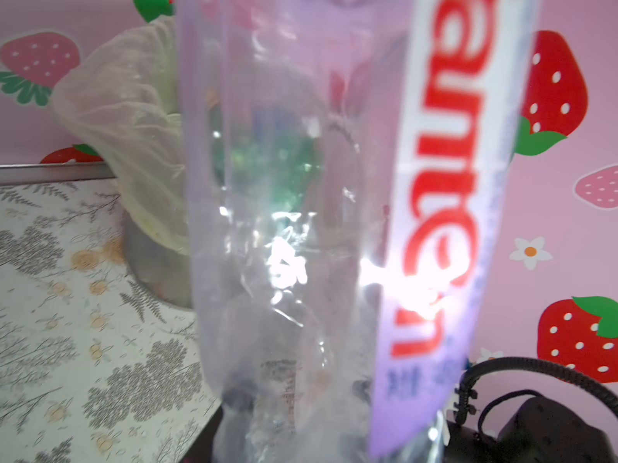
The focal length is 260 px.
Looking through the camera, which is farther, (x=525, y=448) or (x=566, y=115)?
(x=566, y=115)

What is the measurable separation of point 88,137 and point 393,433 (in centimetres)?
21.3

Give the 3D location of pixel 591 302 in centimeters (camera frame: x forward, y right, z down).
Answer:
(45.5, 51.4, 12.1)

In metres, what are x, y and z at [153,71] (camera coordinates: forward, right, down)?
(0.207, -0.119, -0.114)

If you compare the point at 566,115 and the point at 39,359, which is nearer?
the point at 39,359

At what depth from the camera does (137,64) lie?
19.3 cm

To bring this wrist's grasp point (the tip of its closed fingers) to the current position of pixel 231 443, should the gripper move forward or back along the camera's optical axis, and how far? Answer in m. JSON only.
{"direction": "back", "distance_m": 0.023}

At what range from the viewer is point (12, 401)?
0.267 metres

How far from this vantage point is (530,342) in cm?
52.6

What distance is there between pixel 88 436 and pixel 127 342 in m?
0.097

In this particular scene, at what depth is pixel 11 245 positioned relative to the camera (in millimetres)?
320

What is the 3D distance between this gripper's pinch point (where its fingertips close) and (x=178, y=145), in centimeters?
16.9

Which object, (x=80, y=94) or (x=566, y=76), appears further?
(x=566, y=76)

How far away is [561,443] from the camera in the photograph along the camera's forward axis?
0.683 feet

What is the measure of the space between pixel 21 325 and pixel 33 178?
19.1cm

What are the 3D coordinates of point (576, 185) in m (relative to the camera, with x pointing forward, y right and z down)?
(0.441, 0.461, -0.073)

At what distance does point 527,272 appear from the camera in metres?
0.508

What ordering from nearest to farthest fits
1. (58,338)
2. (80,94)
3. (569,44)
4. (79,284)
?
(80,94)
(58,338)
(79,284)
(569,44)

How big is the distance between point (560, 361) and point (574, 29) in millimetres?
555

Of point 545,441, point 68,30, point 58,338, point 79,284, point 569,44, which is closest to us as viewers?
point 545,441

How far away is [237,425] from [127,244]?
14.46 inches

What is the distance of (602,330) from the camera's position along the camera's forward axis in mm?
452

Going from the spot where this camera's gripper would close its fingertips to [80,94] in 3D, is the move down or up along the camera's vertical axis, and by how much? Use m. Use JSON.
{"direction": "up", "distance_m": 0.136}

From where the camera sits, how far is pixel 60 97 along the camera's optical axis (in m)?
0.169

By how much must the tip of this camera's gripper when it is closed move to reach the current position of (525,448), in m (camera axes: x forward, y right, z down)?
(0.121, 0.187, 0.120)

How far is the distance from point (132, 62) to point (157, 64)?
2.9cm

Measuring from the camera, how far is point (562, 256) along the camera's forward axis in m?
0.469
